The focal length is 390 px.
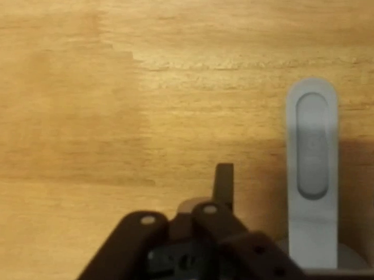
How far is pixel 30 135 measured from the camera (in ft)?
0.789

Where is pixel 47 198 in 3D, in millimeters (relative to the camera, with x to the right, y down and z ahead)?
(-85, 36, 251)

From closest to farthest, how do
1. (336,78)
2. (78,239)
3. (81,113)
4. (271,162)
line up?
(336,78)
(271,162)
(81,113)
(78,239)

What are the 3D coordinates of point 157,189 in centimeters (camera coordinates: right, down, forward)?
(-1.7, 2.9, 22.9)

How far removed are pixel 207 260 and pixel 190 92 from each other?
0.109 m

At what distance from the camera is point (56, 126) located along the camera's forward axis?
235 mm

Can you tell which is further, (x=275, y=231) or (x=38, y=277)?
(x=38, y=277)

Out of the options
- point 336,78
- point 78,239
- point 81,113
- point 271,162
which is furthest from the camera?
point 78,239

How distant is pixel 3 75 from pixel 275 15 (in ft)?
0.511

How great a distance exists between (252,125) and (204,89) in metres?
0.032

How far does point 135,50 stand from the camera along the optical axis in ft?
0.684

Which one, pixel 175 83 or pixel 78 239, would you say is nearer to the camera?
pixel 175 83

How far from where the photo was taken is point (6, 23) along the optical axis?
0.224 m

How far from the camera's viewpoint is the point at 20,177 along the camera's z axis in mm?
252

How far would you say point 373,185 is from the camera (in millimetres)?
195

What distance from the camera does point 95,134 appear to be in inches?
9.03

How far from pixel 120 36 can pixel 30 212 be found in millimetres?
128

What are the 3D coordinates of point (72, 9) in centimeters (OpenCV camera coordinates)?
(-5.9, -6.9, 21.2)

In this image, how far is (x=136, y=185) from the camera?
0.232m

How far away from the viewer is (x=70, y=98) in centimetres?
22.7

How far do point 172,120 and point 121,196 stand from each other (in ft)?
0.193

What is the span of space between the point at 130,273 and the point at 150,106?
0.131 metres

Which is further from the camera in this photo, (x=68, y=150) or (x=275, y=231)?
(x=68, y=150)
